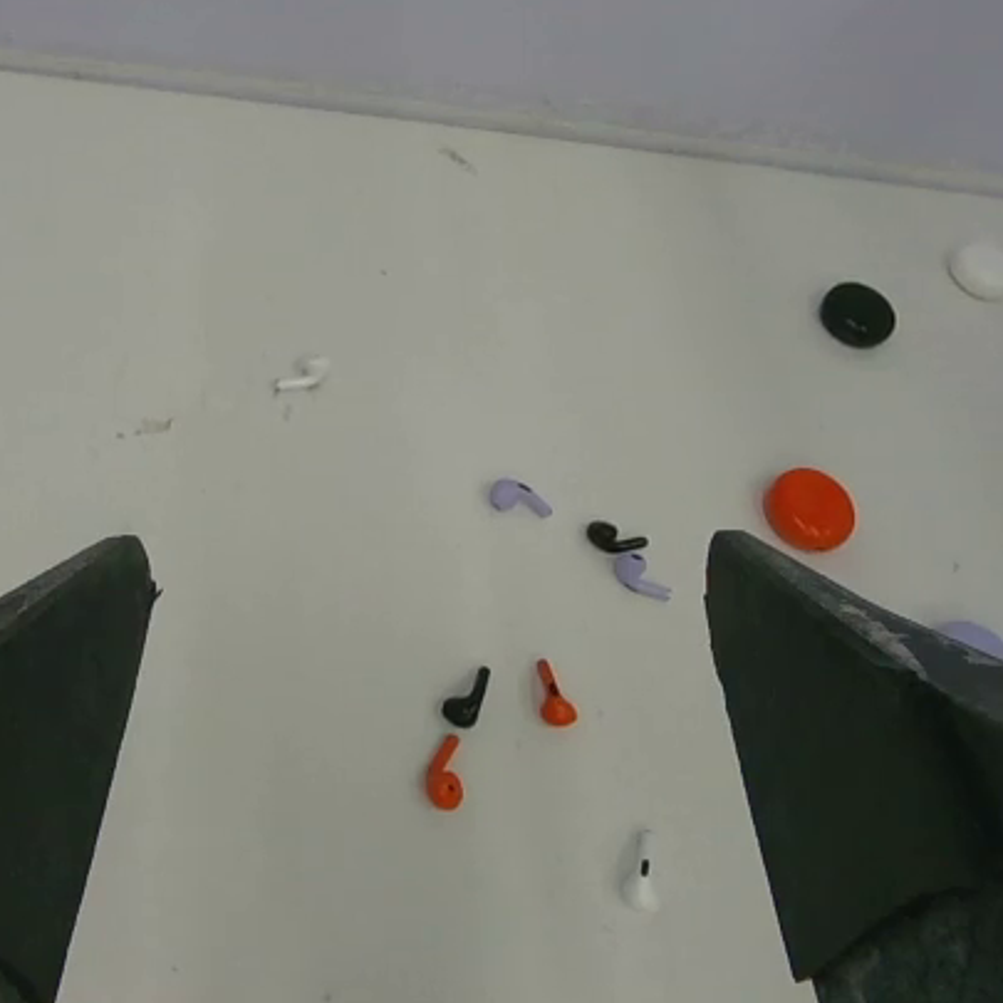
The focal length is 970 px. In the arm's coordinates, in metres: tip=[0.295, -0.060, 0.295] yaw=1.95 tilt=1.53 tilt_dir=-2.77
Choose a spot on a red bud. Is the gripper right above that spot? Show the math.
Red bud: pixel (551, 697)
Where the gripper would land: (272, 918)
Error right in the image ≈ 0.116 m
Error up in the image ≈ 0.093 m
Image right, in the arm's axes = (cos(yaw), sin(yaw)) = (cos(1.95), sin(1.95)) = (-0.370, 0.929)
Image up, in the arm's axes = (-sin(yaw), cos(yaw)) = (-0.929, -0.370)
Move = error right * image right + error up * image up = 0.116 * (-0.370, 0.929) + 0.093 * (-0.929, -0.370) = (-0.129, 0.073) m
Goal = tip + move = (0.295, -0.060) + (-0.129, 0.073) = (0.166, 0.013) m
Length of the move = sqrt((-0.129)^2 + 0.073^2) = 0.148 m
Lined up (within 0.02 m)? 0.148 >= 0.02, so no
